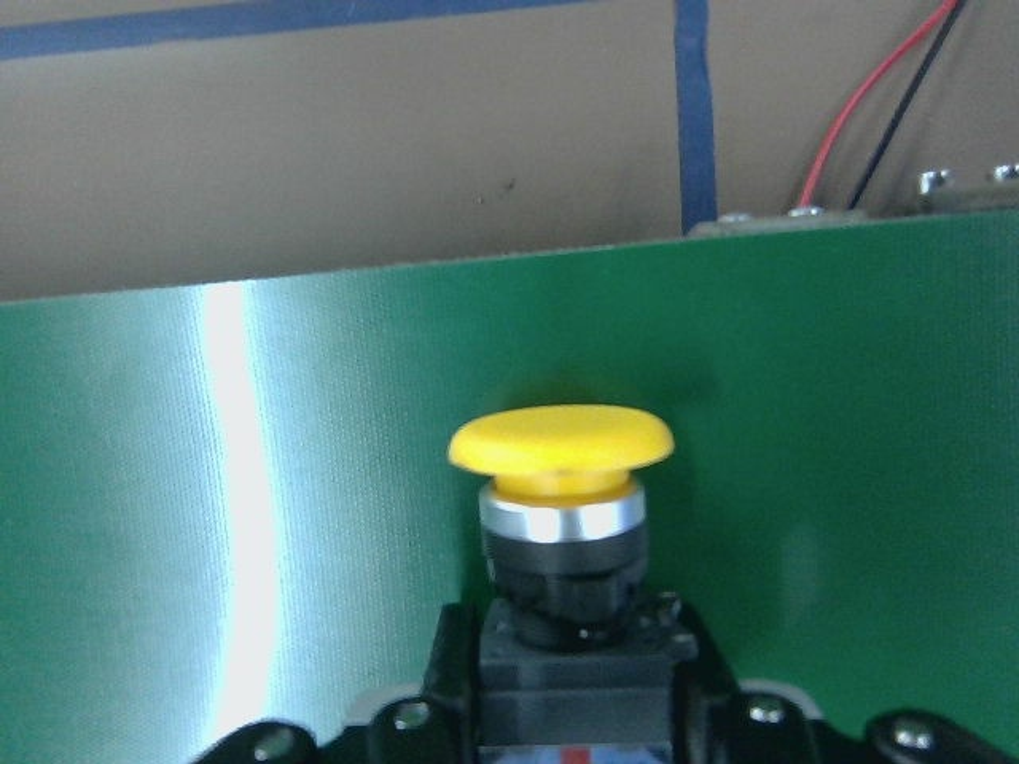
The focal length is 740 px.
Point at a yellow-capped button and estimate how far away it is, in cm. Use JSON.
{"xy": [543, 452], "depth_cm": 13.1}
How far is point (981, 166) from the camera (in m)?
0.212
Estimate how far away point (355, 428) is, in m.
0.159
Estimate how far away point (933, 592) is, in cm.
15.0
